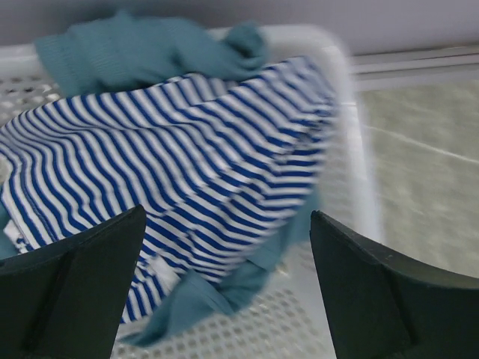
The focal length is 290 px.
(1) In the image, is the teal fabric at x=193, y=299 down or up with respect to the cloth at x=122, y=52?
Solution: down
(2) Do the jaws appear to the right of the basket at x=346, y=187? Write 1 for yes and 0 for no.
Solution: 0
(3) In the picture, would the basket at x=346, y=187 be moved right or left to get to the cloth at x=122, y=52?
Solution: left
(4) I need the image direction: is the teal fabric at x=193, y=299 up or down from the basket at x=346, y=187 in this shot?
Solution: down
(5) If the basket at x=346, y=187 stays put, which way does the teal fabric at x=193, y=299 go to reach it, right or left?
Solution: right
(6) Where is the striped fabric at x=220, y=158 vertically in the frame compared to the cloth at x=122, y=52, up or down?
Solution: down
